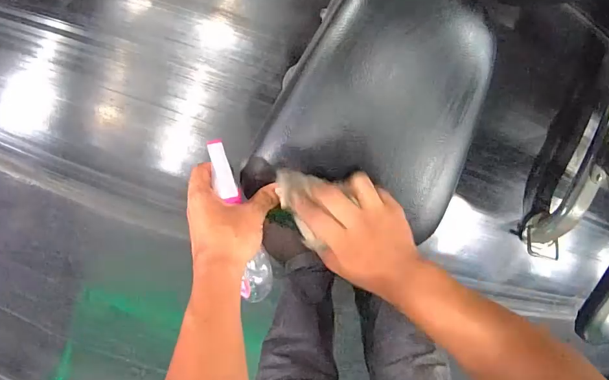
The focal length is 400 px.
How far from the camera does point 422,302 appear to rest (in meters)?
0.354

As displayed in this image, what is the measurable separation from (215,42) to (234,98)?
126mm

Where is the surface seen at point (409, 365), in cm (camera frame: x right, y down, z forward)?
(17.1, 29.2, 59.9)

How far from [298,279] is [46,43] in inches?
31.41

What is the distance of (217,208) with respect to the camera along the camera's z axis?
38.2cm

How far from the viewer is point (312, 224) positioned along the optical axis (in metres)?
0.386

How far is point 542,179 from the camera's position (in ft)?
3.344

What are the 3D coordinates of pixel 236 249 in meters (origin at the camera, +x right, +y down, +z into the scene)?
(-0.062, 0.056, 0.363)

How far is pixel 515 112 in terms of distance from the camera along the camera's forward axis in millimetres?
934

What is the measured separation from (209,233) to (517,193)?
3.093ft

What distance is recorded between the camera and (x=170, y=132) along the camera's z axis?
832 mm

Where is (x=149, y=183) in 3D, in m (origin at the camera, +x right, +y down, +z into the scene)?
(-0.354, -0.009, 0.870)

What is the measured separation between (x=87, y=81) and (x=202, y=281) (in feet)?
2.269

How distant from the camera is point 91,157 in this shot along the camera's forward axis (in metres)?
0.851

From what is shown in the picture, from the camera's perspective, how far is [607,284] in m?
0.683

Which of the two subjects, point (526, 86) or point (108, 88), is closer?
point (108, 88)

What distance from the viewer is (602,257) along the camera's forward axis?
3.906 feet

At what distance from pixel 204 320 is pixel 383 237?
0.180 metres

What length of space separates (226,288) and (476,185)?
826mm
